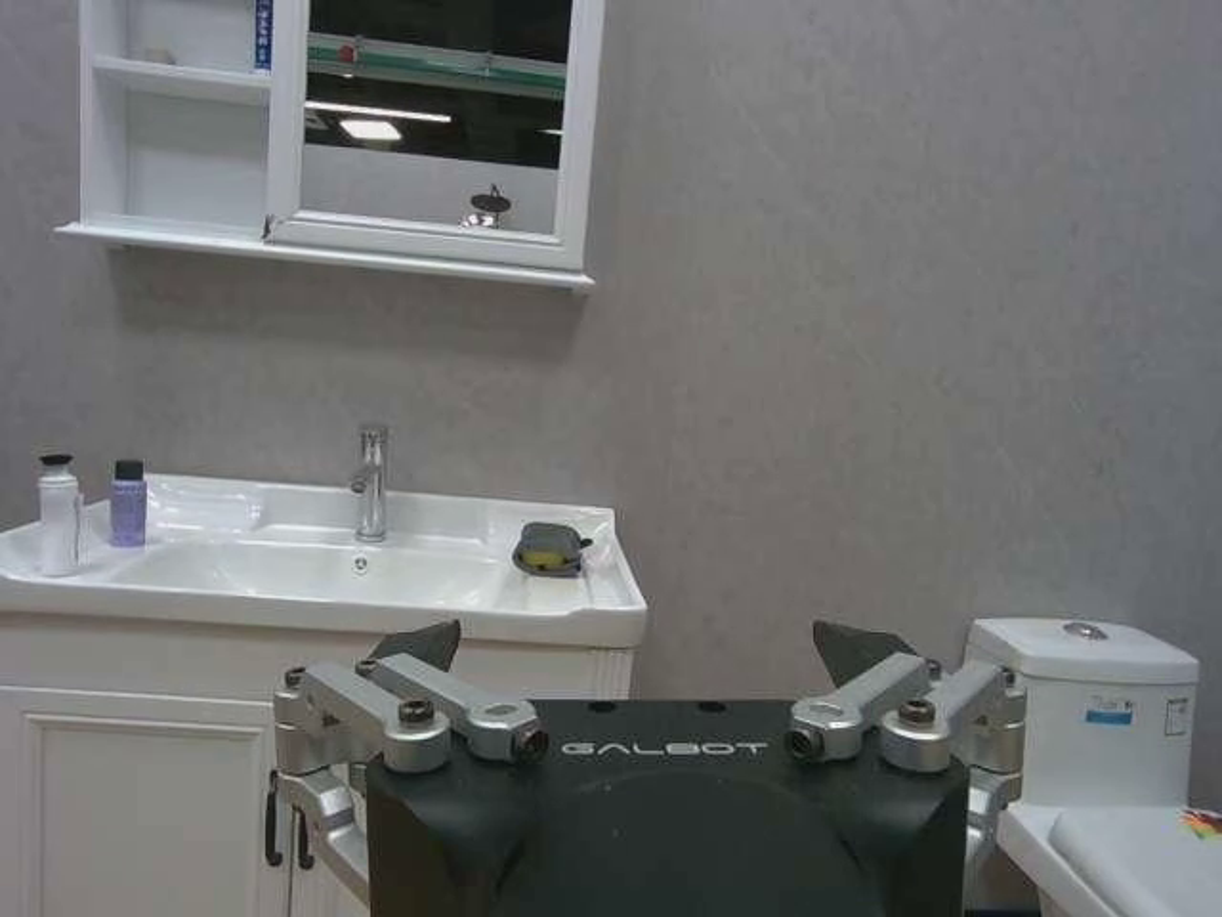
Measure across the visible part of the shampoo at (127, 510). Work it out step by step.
Real size ≈ 12.6 cm
Edges: (127, 461), (127, 547)
Size in pixels = 547 - 461 = 86 px
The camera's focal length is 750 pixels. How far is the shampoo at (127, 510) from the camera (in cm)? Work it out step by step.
Depth = focal length × real size / size in pixels = 750 × 12.6 / 86 = 109.9 cm
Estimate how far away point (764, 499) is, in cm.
134.0
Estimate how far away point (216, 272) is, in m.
1.224
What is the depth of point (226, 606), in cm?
81.5
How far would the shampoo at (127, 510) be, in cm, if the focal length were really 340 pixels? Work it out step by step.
Depth = focal length × real size / size in pixels = 340 × 12.6 / 86 = 49.8 cm
